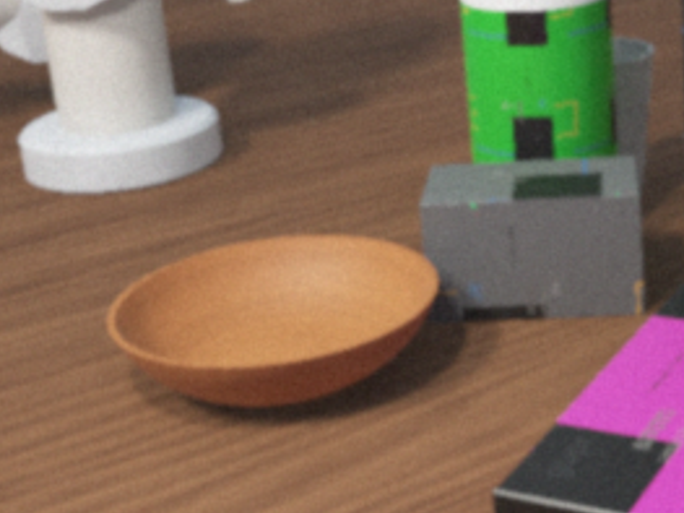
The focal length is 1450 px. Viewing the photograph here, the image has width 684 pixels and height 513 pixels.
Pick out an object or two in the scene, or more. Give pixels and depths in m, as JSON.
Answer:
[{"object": "box", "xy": [534, 240], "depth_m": 0.770}]

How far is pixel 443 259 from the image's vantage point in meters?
0.782

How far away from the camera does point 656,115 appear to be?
111.5 centimetres

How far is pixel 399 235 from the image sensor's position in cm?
93.0

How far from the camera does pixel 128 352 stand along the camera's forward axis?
2.340ft

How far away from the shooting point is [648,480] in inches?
19.06

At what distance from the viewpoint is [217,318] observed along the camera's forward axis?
805 mm

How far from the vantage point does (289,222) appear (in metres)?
0.974
